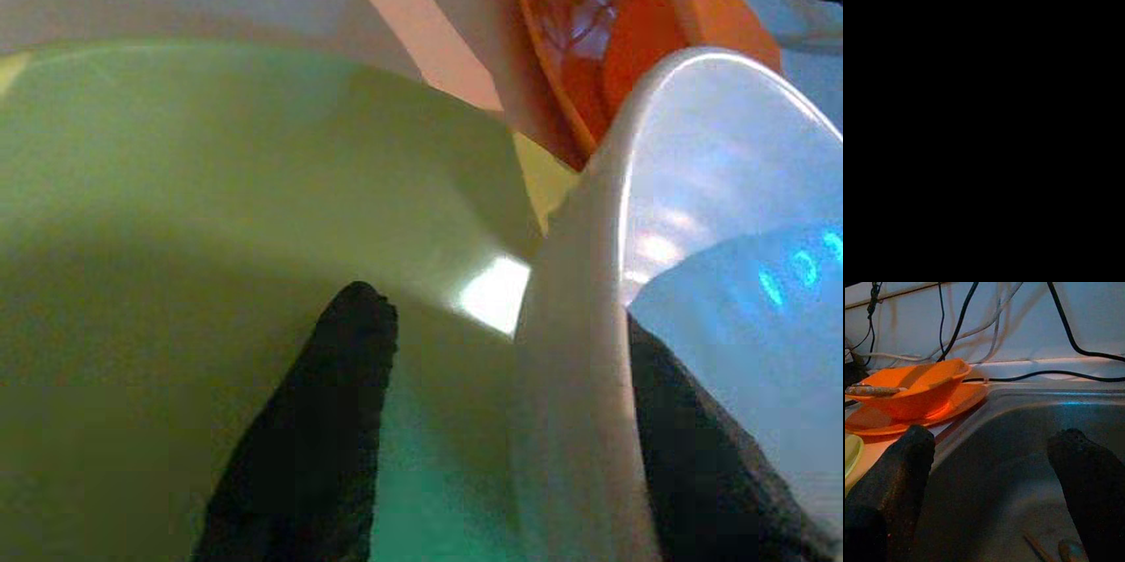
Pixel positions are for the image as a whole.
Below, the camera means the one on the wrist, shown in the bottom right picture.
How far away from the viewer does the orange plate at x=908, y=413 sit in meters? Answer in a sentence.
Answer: It's about 0.318 meters away.
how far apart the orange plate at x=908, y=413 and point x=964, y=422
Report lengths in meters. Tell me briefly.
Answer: Estimated: 0.080 meters.
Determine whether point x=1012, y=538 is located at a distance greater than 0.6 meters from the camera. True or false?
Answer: False
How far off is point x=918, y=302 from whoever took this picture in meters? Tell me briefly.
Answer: 0.474 meters from the camera.
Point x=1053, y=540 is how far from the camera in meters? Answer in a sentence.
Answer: The depth is 0.333 meters.
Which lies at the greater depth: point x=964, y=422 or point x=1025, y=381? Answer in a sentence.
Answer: Point x=1025, y=381 is the farther one.
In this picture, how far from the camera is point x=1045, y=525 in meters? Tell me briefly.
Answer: About 0.351 meters from the camera.
